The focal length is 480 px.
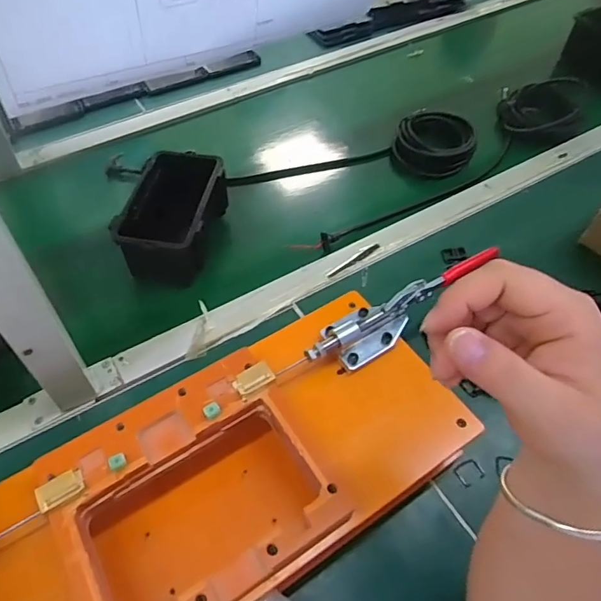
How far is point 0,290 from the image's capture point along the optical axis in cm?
34.7

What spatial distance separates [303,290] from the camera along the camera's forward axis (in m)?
0.595

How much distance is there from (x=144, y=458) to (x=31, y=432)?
0.188 m

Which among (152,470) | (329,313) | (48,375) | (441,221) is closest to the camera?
(152,470)

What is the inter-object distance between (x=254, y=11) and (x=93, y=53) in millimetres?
118

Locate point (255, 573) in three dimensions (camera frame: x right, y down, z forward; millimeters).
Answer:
(-32, 190, 339)

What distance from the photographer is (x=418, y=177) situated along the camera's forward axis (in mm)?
777

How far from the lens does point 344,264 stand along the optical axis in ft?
2.056

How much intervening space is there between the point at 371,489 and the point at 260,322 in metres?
0.223

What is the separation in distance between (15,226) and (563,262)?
2.649 ft

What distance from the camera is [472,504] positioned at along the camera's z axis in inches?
18.41

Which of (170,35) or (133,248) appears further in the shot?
(133,248)

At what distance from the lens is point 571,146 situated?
0.822 metres

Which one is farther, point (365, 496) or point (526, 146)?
point (526, 146)

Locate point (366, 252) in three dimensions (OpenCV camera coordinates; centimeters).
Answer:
(8.4, -6.4, 64.2)

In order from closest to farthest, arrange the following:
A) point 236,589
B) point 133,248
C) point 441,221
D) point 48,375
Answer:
point 236,589 < point 48,375 < point 133,248 < point 441,221

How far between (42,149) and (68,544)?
0.643m

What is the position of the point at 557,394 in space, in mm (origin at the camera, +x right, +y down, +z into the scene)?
(113, 42, 226)

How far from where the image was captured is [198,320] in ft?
1.851

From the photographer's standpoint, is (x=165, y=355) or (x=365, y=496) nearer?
(x=365, y=496)

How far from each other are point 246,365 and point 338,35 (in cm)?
81.1

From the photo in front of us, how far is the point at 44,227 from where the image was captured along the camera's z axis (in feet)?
2.612

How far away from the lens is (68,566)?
12.87 inches
